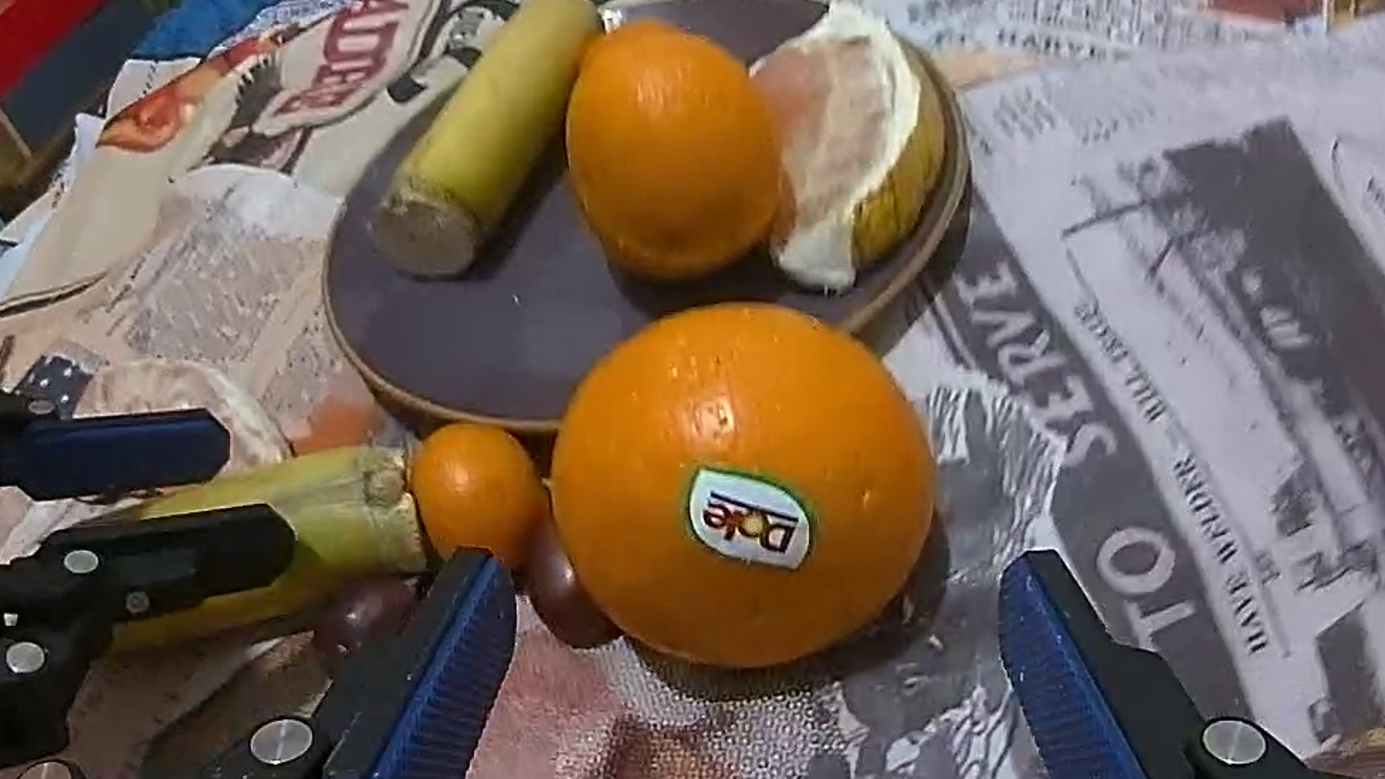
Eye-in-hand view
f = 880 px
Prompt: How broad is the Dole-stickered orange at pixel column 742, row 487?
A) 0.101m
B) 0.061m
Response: B)

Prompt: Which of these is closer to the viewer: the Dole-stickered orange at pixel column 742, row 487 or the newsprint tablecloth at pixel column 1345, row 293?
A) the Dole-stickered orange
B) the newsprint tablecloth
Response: A)

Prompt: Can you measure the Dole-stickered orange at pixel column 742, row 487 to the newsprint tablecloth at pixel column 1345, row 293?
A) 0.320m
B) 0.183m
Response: B)

